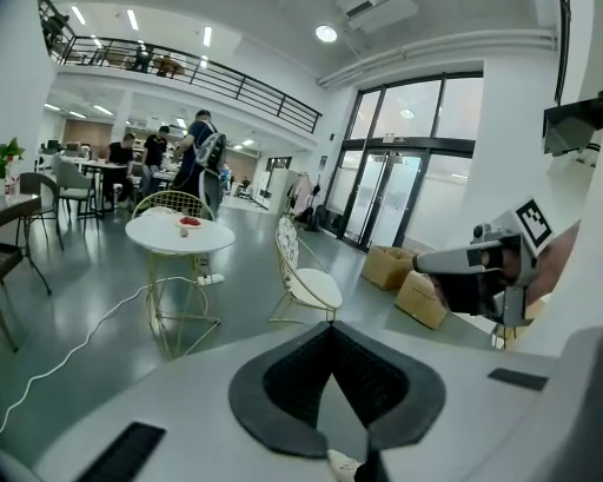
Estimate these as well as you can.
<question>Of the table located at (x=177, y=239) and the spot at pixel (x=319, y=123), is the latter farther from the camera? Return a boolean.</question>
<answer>true</answer>
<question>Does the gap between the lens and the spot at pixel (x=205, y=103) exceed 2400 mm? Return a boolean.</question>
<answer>true</answer>
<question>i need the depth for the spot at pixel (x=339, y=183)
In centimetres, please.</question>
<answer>483.1</answer>
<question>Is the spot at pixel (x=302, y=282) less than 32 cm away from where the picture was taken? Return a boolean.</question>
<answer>false</answer>
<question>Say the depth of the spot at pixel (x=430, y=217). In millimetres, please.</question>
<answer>2738</answer>
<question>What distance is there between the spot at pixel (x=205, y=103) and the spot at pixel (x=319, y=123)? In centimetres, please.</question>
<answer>356.4</answer>
